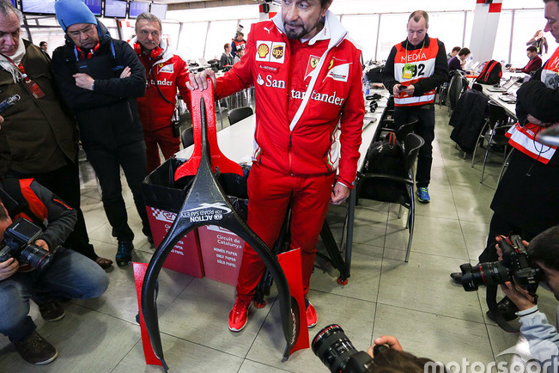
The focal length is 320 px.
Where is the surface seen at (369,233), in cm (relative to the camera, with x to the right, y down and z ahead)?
(76, 39, 269)

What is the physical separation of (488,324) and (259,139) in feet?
5.32

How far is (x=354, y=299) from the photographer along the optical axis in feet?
6.51

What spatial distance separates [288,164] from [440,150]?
4.05 metres

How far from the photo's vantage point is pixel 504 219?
175 cm

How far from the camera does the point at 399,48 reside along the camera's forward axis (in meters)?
2.92

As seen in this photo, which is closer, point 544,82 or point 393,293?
point 544,82

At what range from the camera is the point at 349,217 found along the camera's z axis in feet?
6.50

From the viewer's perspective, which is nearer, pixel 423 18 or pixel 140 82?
pixel 140 82

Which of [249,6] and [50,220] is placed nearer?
[50,220]

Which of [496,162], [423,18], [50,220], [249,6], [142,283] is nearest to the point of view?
[142,283]

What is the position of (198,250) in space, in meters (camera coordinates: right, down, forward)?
(-0.51, 0.41, 2.07)

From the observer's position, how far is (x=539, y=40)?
6.60 m

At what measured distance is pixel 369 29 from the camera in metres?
12.3

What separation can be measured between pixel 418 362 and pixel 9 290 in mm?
1747

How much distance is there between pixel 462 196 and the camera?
10.9 ft

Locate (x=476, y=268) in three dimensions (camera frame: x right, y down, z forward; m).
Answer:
(0.82, 0.34, 1.33)

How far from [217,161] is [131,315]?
119 cm

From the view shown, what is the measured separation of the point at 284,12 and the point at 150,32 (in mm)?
1567

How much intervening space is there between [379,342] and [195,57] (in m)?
16.1

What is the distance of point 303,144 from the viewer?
4.52 ft

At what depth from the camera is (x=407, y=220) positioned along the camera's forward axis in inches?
111

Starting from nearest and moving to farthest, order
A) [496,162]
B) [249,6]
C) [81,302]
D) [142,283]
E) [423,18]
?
[142,283] → [81,302] → [423,18] → [496,162] → [249,6]
